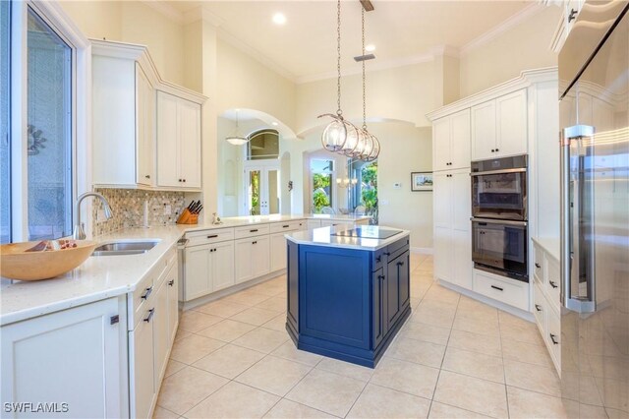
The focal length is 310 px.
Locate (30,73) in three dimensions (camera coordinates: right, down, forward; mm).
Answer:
(-1779, -854, 1941)

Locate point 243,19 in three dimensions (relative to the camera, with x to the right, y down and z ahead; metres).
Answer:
(-0.96, -2.56, 4.17)

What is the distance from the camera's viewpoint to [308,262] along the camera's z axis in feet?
8.54

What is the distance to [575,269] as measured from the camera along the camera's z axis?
1331mm

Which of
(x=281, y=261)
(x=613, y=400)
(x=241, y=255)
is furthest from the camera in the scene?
(x=281, y=261)

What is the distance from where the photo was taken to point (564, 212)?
1.42 meters

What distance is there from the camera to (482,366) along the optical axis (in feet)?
7.72

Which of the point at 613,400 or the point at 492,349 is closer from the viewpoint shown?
the point at 613,400

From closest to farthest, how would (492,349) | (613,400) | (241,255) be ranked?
(613,400), (492,349), (241,255)

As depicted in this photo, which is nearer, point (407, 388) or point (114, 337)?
point (114, 337)

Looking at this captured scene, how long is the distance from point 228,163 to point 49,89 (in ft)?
24.8

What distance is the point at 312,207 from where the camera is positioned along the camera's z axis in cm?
892

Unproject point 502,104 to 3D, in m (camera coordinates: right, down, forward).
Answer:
(2.11, -1.18, 3.47)

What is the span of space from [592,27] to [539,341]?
2.58 metres

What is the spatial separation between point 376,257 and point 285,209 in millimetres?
6908

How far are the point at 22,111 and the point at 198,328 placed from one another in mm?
2209

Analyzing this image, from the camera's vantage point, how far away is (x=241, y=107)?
5.02 m

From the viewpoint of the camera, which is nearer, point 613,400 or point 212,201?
point 613,400

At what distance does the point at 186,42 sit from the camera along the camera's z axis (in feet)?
13.6

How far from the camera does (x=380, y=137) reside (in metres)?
7.46

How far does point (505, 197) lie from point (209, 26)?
168 inches

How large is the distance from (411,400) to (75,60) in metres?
3.50

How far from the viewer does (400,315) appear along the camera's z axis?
303cm
